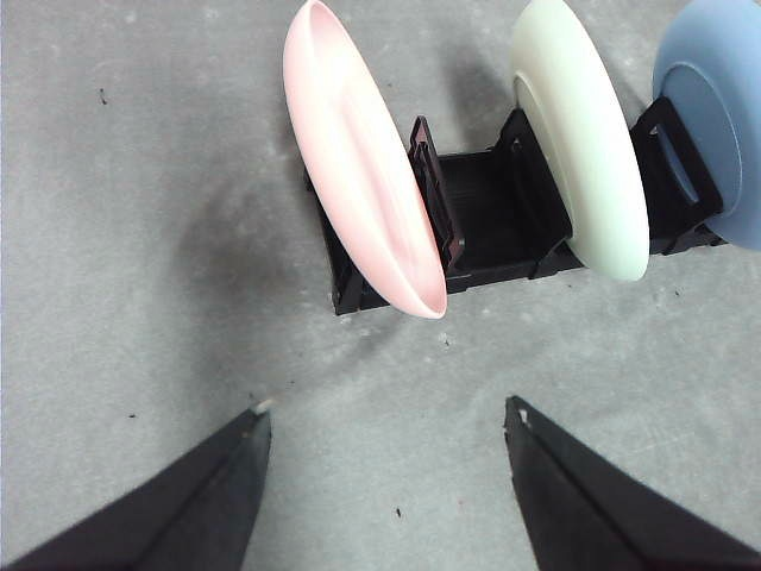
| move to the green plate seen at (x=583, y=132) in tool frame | Right 10.3 cm; up 4.6 cm; forward 19.7 cm |
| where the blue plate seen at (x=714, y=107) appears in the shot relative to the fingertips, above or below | Above |
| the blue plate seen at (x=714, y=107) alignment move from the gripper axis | Right 22.6 cm; up 5.5 cm |
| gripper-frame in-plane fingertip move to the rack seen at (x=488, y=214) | Right 8.0 cm; down 3.0 cm |
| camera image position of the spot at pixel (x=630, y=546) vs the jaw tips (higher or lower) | Lower |
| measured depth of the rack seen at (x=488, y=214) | 44.6 cm |
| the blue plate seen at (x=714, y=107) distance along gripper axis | 29.5 cm |
